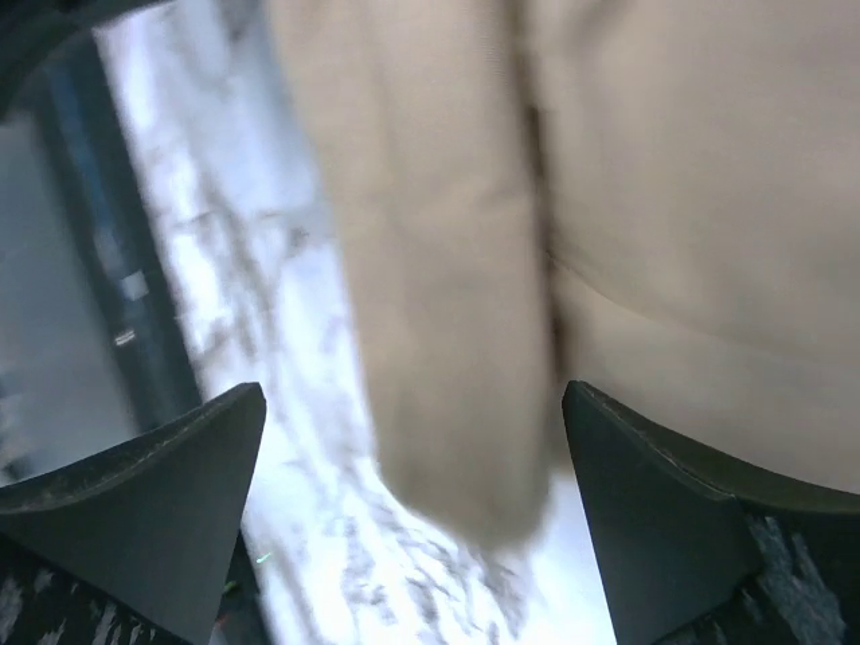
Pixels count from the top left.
Q: From the camera, how far is the tan cloth at (700, 120)? Give it in mm.
A: about 128 mm
Q: Sideways adjustment for the tan cloth at (700, 120)? Give it in mm.
A: 72 mm right
